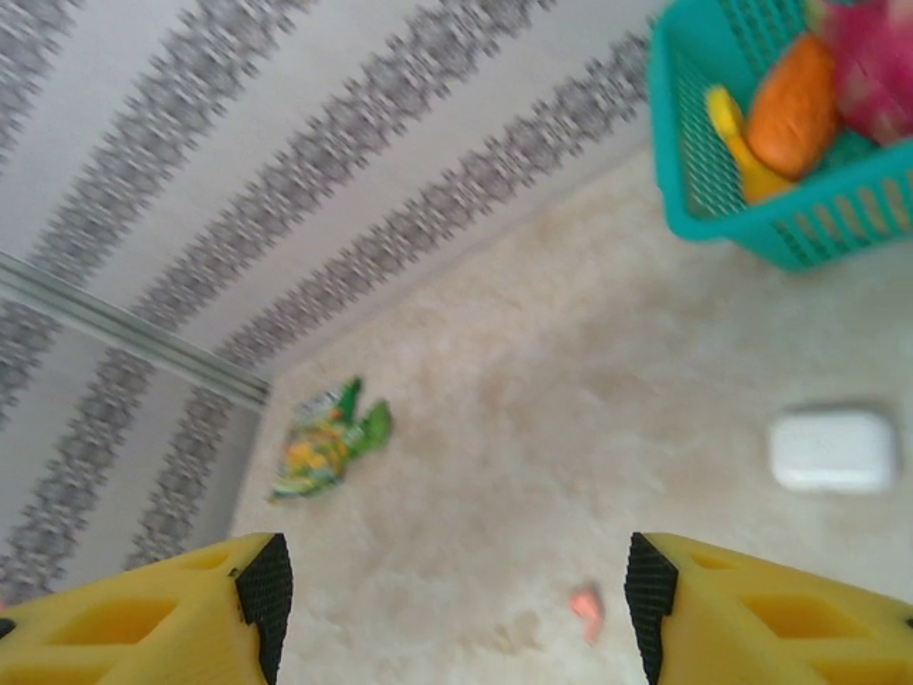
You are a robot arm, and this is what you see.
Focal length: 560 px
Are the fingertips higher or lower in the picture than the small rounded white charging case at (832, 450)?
lower
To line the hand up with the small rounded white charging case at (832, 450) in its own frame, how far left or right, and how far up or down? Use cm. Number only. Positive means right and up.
(20.2, -10.7)
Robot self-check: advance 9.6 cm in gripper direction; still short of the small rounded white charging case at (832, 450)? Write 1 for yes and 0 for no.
1
